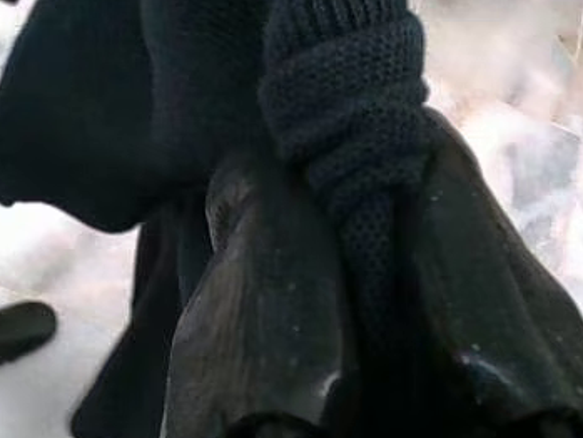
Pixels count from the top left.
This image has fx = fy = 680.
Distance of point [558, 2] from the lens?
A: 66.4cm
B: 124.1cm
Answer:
B
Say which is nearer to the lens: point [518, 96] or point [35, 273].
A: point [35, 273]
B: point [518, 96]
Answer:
A
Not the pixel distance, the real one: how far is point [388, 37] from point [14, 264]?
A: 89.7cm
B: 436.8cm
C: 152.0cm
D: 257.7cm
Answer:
A
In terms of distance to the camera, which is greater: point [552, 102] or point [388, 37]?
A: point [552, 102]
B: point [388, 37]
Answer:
A
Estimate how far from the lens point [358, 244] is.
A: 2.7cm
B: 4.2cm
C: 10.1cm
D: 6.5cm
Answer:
D
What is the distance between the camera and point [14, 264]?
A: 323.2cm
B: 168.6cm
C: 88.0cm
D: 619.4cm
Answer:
C
